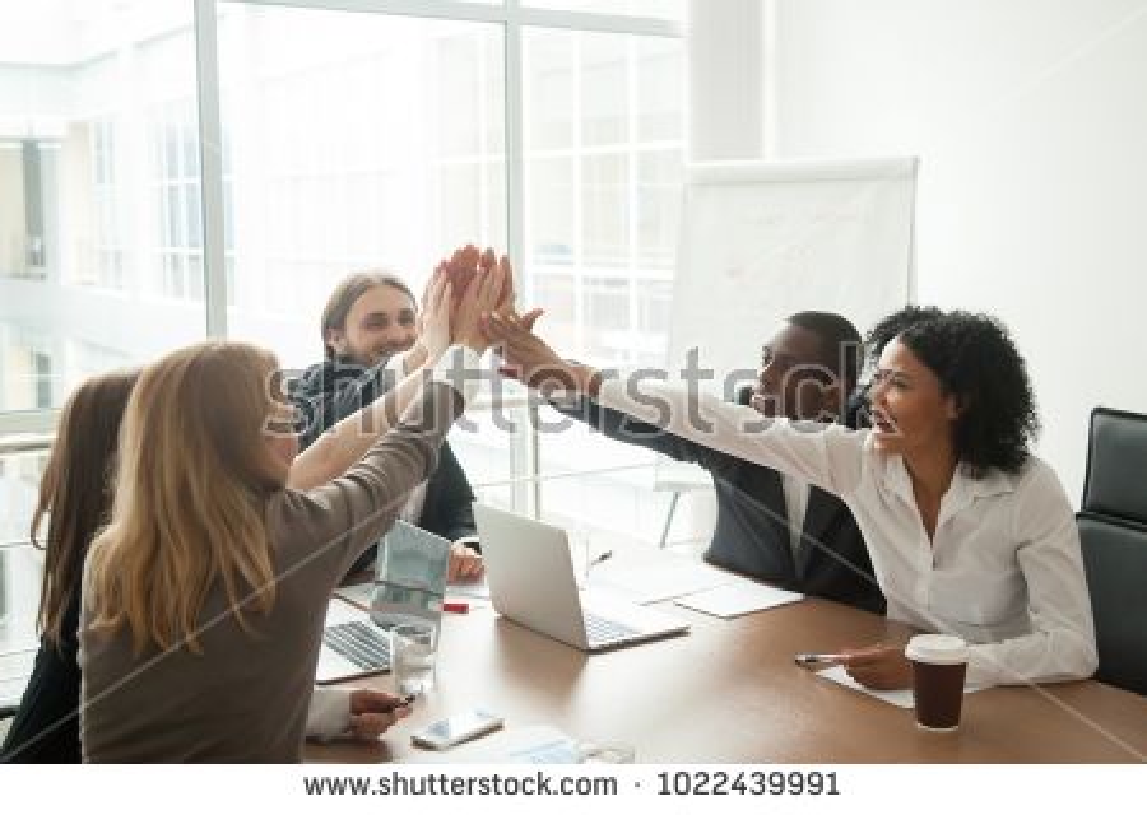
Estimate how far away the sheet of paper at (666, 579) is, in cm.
241.4
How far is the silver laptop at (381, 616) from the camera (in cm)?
193.9
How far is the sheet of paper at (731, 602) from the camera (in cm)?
226.0
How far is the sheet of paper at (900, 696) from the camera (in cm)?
176.2
